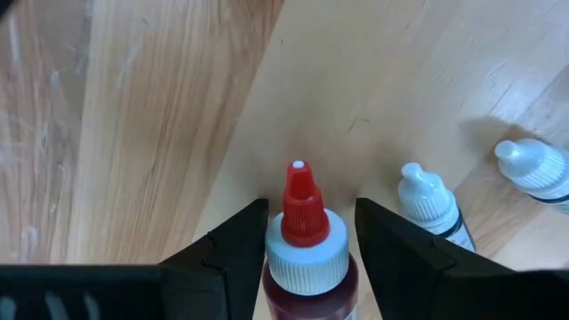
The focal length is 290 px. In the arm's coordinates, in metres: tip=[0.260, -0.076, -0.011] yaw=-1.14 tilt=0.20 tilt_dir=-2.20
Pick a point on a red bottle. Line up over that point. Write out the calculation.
Red bottle: pixel (306, 258)
Where the gripper would land: (312, 212)
Error right in the picture ≈ -0.007 m
Error up in the picture ≈ 0.002 m
Picture right, in the arm's axes = (cos(yaw), sin(yaw)) = (cos(-1.14), sin(-1.14)) = (0.418, -0.909)
Picture up, in the arm's axes = (-sin(yaw), cos(yaw)) = (0.909, 0.418)
Move = error right × picture right + error up × picture up = -0.007 × (0.418, -0.909) + 0.002 × (0.909, 0.418) = (-0.001, 0.007) m
Target = tip + move = (0.260, -0.076) + (-0.001, 0.007) = (0.259, -0.069) m
Length of the move = √((-0.001)² + 0.007²) = 0.007 m
Lined up before the move (within 0.02 m)? 0.007 < 0.02, so yes
